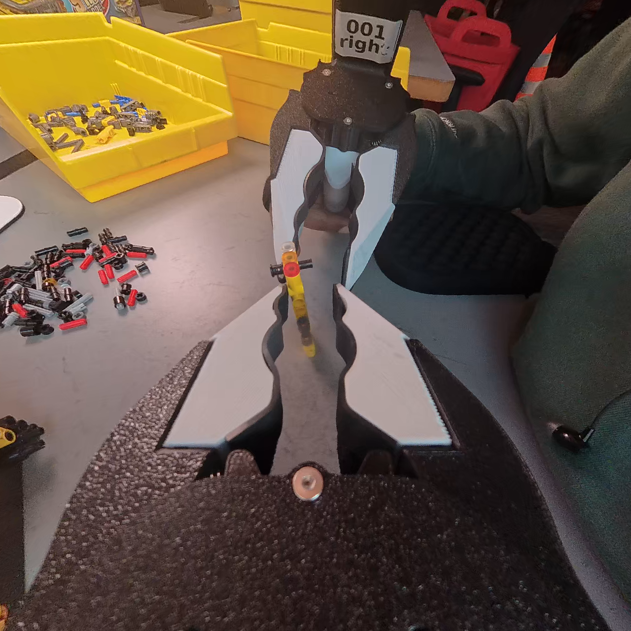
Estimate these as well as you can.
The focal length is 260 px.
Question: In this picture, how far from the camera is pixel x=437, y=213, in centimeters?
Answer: Roughly 29.4 cm from the viewpoint.

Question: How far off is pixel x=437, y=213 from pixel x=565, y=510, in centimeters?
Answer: About 26.7 cm, straight-line.

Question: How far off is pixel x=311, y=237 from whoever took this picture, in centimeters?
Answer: Somewhere near 28.6 cm.

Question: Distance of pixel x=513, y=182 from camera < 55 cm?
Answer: Yes

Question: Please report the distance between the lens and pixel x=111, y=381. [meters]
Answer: Looks like 0.179 m.

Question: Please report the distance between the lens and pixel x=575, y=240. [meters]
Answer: The camera is 0.185 m from pixel x=575, y=240.

